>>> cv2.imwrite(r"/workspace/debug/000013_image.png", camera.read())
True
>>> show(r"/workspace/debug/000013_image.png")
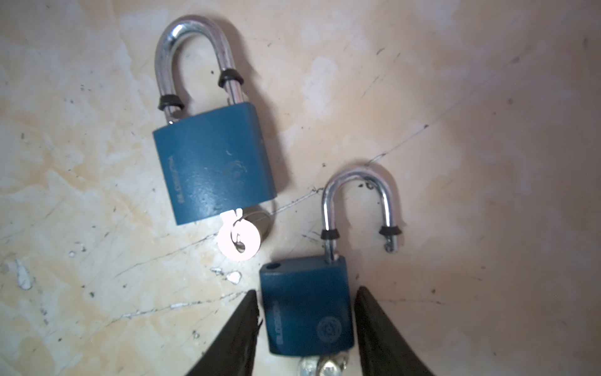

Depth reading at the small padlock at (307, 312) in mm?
86 mm
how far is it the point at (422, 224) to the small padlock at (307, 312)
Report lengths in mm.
61 mm
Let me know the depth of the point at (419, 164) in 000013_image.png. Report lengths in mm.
92 mm
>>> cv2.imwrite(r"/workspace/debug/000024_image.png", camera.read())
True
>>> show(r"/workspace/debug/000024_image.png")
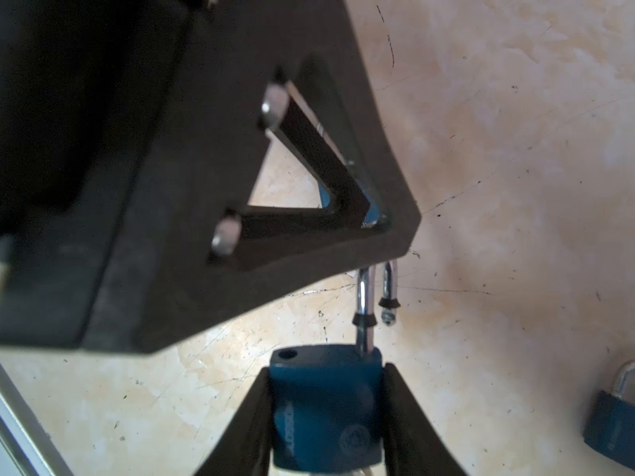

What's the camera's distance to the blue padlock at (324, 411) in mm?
83 mm
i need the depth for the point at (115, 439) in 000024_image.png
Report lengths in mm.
200 mm
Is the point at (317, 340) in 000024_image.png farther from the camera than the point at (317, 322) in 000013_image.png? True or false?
true
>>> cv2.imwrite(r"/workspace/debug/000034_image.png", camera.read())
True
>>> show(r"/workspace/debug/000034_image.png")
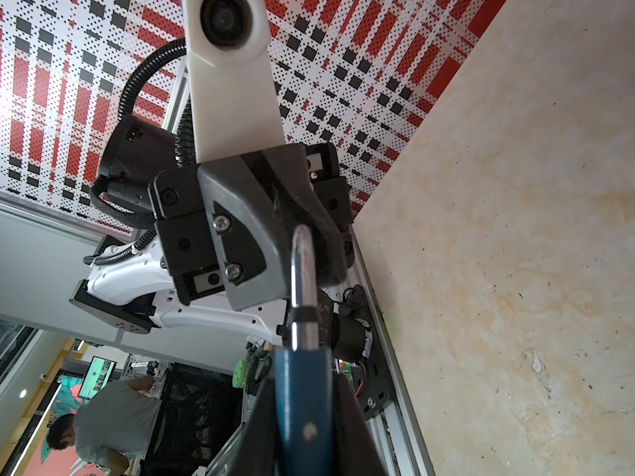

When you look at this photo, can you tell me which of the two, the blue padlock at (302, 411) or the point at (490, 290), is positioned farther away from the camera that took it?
the point at (490, 290)
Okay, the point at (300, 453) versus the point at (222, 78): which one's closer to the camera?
the point at (300, 453)
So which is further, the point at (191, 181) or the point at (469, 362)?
the point at (469, 362)
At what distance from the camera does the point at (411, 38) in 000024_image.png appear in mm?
195 mm
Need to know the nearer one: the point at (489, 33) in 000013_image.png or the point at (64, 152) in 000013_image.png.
the point at (489, 33) in 000013_image.png
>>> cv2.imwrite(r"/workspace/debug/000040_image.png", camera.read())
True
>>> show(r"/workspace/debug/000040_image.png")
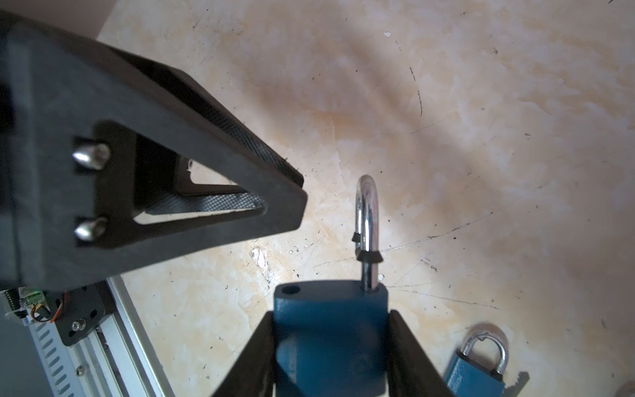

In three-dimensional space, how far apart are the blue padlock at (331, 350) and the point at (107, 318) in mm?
321 mm
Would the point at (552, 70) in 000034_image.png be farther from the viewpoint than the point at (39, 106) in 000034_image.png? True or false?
false
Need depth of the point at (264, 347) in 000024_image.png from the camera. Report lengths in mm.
194 mm
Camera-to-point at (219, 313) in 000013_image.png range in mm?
104 mm
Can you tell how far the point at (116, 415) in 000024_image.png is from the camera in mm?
200 mm
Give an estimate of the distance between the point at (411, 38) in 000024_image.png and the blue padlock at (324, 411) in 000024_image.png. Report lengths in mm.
230 mm
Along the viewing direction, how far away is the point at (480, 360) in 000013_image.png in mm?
94 mm
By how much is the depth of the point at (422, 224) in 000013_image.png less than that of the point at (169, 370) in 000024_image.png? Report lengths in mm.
105 mm
